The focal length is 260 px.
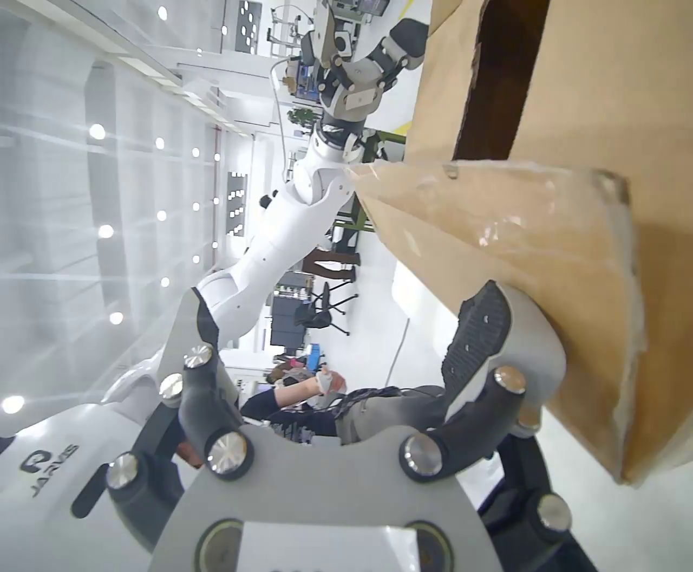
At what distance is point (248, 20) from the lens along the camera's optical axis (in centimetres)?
554.7

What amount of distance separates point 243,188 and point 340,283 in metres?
5.313

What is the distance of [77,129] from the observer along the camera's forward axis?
4093 millimetres

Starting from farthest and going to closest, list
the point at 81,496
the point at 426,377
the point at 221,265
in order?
the point at 221,265
the point at 426,377
the point at 81,496

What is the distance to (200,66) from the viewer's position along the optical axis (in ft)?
18.851

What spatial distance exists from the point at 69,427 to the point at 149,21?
7.261 metres

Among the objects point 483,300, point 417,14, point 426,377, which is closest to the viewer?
point 483,300

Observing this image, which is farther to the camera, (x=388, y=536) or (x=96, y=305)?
(x=96, y=305)

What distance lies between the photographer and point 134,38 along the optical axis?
14.049ft

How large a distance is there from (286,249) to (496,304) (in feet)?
1.309

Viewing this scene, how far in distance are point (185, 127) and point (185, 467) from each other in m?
8.283

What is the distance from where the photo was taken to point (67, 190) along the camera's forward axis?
13.795 feet

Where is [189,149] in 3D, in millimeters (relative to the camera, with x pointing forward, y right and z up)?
(6754, -3957, 3406)

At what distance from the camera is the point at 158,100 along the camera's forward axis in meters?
5.620

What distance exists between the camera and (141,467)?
0.064m

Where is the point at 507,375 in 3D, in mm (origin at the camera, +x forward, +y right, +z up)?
(69, 47, -28)

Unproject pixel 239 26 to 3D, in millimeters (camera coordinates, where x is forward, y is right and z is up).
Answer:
(5617, -2271, 5855)

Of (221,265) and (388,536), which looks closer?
(388,536)

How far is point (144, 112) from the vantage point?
535.2 cm

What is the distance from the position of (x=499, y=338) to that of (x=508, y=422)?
0.023 metres

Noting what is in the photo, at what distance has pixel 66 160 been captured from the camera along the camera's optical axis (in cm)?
406.3

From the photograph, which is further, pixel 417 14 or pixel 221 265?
pixel 221 265

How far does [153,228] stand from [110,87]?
9.679 feet
